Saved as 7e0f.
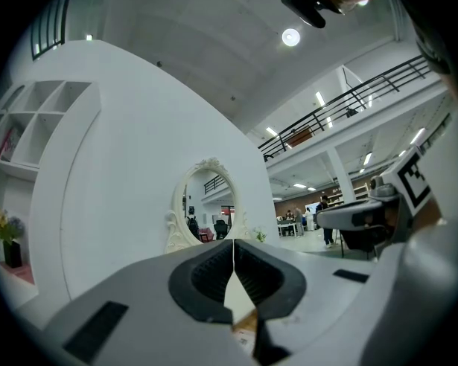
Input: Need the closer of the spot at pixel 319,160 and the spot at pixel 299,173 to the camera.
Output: Of the spot at pixel 299,173 and the spot at pixel 319,160, the one nearer the lens is the spot at pixel 319,160.
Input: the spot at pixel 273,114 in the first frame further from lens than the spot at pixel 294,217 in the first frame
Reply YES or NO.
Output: NO.
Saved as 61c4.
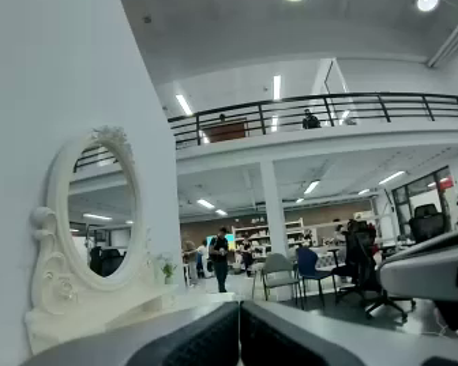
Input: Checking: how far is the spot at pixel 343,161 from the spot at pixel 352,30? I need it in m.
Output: Measured point to point, the spot at pixel 343,161 and the spot at pixel 352,30 are 3.45 m apart.
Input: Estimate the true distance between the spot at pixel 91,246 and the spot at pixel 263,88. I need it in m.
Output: The vector from the spot at pixel 91,246 to the spot at pixel 263,88 has a length of 5.96 m.
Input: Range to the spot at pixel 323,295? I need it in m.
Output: The camera is separated from the spot at pixel 323,295 by 3.19 m.
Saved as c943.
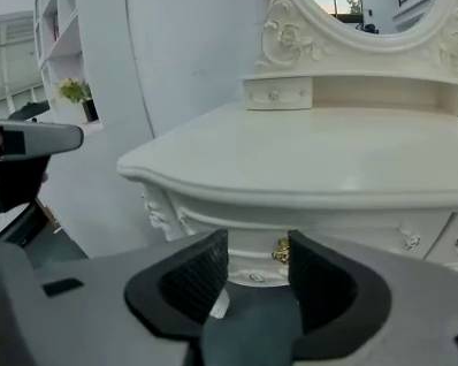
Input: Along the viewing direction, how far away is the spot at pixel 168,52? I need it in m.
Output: In this image, the depth of the spot at pixel 168,52 is roughly 0.58 m.
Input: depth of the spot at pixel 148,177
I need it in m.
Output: The camera is separated from the spot at pixel 148,177 by 0.24 m.
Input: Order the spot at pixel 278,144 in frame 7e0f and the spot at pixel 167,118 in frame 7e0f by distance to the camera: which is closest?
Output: In the depth comparison of the spot at pixel 278,144 in frame 7e0f and the spot at pixel 167,118 in frame 7e0f, the closer one is the spot at pixel 167,118 in frame 7e0f.
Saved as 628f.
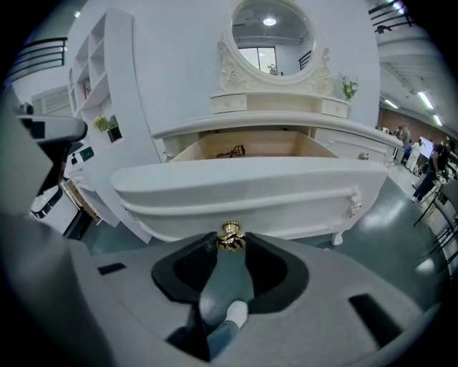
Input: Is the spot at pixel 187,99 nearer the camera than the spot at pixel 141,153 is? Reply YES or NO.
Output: YES.
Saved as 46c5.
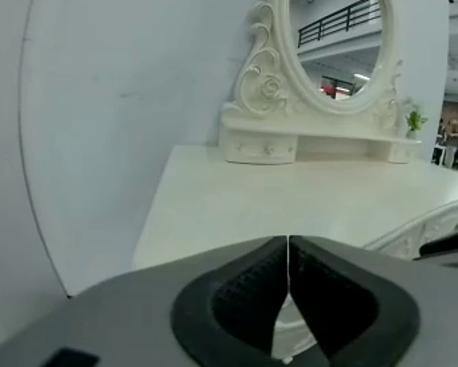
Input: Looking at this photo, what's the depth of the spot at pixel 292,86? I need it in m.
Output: The camera depth at the spot at pixel 292,86 is 0.52 m.
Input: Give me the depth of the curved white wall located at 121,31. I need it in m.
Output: The curved white wall located at 121,31 appears at a camera distance of 0.44 m.
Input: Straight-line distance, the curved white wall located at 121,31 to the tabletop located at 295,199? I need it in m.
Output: The distance of the curved white wall located at 121,31 from the tabletop located at 295,199 is about 0.60 m.
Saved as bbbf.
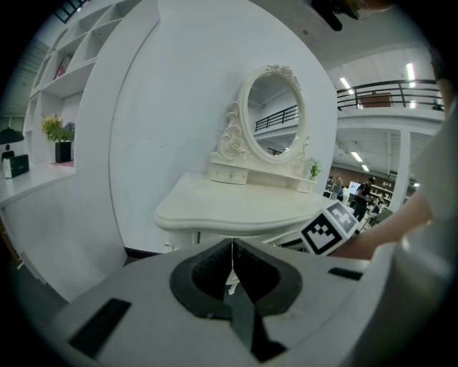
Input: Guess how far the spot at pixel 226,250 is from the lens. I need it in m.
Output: Looking through the camera, the spot at pixel 226,250 is about 0.09 m away.
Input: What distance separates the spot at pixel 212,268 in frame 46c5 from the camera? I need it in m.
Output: The distance between the lens and the spot at pixel 212,268 in frame 46c5 is 0.08 m.
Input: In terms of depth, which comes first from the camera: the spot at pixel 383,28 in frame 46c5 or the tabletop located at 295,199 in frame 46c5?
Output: Of the spot at pixel 383,28 in frame 46c5 and the tabletop located at 295,199 in frame 46c5, the shallower in depth is the tabletop located at 295,199 in frame 46c5.
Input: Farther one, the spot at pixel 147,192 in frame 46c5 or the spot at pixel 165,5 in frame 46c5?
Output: For the spot at pixel 147,192 in frame 46c5 versus the spot at pixel 165,5 in frame 46c5, the deeper object is the spot at pixel 147,192 in frame 46c5.
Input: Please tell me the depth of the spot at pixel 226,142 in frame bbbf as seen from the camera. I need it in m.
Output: From the lens, the spot at pixel 226,142 in frame bbbf is about 0.56 m away.
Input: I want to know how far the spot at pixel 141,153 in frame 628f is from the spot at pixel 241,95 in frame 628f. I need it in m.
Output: In the real scene, the spot at pixel 141,153 in frame 628f and the spot at pixel 241,95 in frame 628f are separated by 0.82 m, point to point.
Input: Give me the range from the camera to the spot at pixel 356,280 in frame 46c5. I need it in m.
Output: Looking through the camera, the spot at pixel 356,280 in frame 46c5 is about 0.06 m away.
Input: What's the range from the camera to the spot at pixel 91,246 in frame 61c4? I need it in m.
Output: The spot at pixel 91,246 in frame 61c4 has a depth from the camera of 0.69 m.
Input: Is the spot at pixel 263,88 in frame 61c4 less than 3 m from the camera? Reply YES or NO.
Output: NO.
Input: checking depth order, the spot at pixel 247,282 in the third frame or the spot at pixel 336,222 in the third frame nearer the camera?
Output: Looking at the spot at pixel 247,282 in the third frame and the spot at pixel 336,222 in the third frame, the camera sits closer to the spot at pixel 336,222 in the third frame.
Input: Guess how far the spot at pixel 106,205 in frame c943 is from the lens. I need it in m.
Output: The camera sees the spot at pixel 106,205 in frame c943 at a depth of 0.75 m.
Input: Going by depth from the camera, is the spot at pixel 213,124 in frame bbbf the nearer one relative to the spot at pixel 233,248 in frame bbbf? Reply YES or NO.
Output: NO.
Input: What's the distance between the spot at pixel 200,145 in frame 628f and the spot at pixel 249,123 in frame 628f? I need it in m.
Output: distance from the spot at pixel 200,145 in frame 628f to the spot at pixel 249,123 in frame 628f is roughly 0.15 m
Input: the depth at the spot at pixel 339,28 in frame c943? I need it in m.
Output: From where the picture was taken, the spot at pixel 339,28 in frame c943 is about 0.27 m away.
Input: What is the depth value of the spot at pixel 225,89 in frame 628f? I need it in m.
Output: The picture puts the spot at pixel 225,89 in frame 628f at a depth of 0.50 m.
